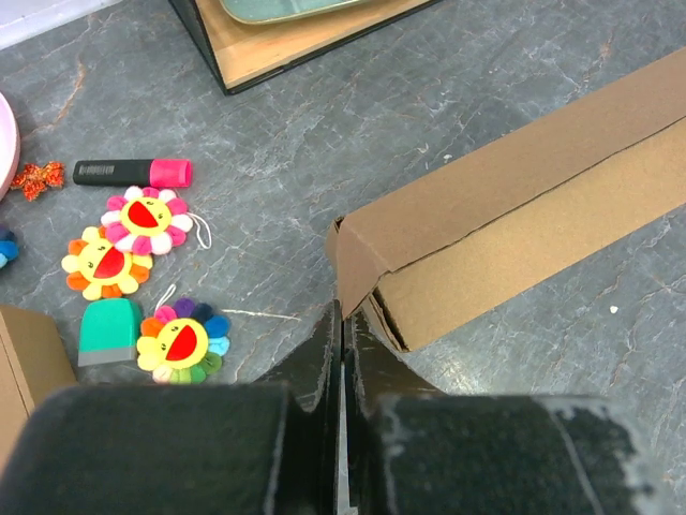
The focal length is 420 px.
Suppose two copies of the green block near (110, 324) slid sideways at the same speed in opposite directions. Which way, left or right, is the one that exits the photo last going? Right
With pixel columns counted from the left edge, is the green block near (110, 324)'s column minus the centre column positive or negative? Negative
